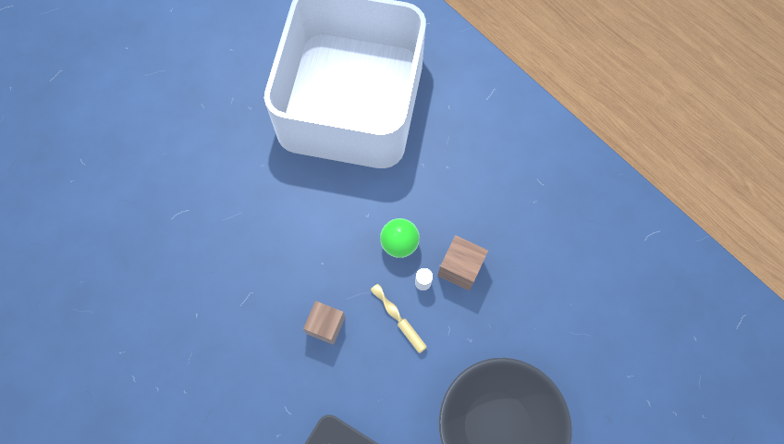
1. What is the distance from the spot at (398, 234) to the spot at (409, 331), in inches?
3.4
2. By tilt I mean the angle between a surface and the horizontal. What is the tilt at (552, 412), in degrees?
55
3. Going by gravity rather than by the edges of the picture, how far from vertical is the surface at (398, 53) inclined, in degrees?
90
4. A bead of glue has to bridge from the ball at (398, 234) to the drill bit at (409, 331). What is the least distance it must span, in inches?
1.1
